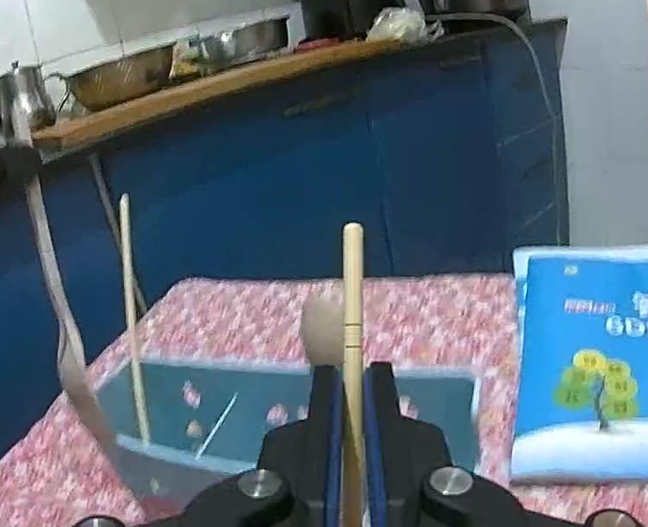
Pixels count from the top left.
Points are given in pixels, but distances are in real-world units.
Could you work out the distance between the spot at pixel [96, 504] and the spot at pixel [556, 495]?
Around 307 millimetres.
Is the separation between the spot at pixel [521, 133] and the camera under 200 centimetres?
yes
